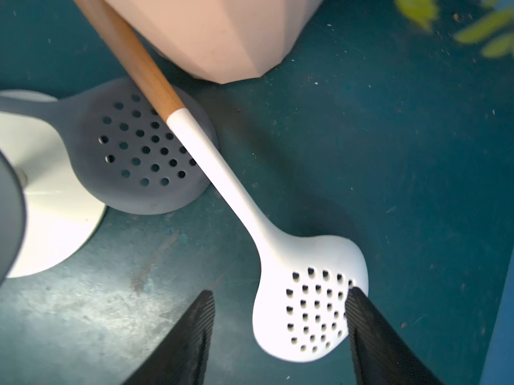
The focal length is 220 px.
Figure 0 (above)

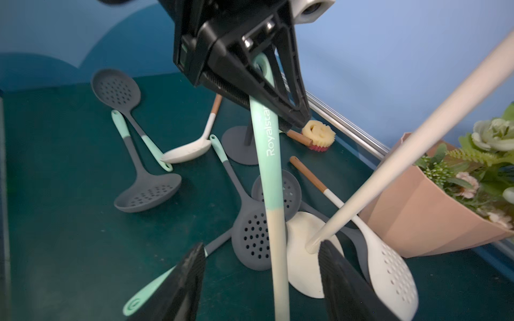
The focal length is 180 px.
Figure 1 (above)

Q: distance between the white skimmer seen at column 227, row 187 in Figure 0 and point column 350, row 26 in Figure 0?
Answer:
About 0.207 m
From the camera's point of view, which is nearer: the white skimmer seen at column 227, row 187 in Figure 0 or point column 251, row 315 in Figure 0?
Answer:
The white skimmer seen at column 227, row 187 in Figure 0
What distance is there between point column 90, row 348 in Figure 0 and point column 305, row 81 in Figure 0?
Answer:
About 0.290 m
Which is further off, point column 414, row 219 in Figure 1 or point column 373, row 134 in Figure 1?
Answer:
Point column 373, row 134 in Figure 1
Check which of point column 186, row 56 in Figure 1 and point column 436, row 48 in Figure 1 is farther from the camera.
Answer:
Point column 436, row 48 in Figure 1
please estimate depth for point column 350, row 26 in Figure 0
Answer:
About 0.209 m
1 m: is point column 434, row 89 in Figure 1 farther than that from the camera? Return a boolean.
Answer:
False
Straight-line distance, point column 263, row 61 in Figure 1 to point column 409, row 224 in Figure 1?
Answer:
About 0.372 m
